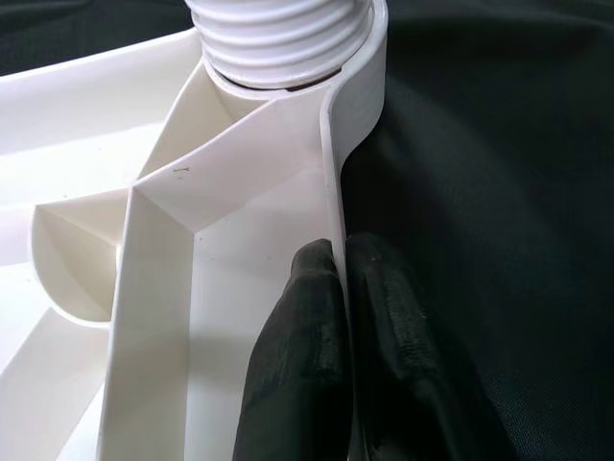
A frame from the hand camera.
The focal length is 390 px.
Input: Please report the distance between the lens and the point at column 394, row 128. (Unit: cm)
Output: approx. 15.2cm
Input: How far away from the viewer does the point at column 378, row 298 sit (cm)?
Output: approx. 6.6cm
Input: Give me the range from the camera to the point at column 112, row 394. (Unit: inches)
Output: approx. 3.8in
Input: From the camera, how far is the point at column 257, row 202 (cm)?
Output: approx. 15.3cm
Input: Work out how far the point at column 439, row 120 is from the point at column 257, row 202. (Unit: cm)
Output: approx. 7.7cm
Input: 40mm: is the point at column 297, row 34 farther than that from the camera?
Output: yes
